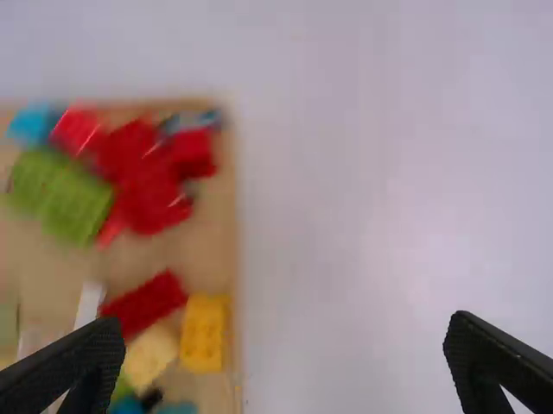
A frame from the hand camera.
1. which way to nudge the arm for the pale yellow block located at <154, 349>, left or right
Left, that's it.
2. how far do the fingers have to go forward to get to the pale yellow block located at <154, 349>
12.2 centimeters more.
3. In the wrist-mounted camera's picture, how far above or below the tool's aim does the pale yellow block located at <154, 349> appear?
You need 14.7 centimeters down.
